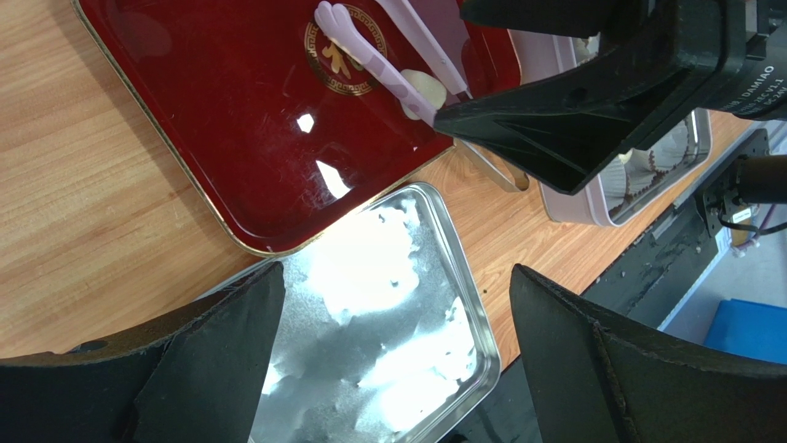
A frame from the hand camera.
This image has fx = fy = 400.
Query: Which lateral side of the fingertips, as seen in the photo, is the red tray at (293, 139) on?
Result: Left
Query: In the photo, compared with the red tray at (293, 139), is the shiny silver rectangular metal tray at (383, 368) down or up?
Result: Down
Query: moving the gripper 50 millimeters forward: do the fingertips end up past the red tray at (293, 139)?
Result: No
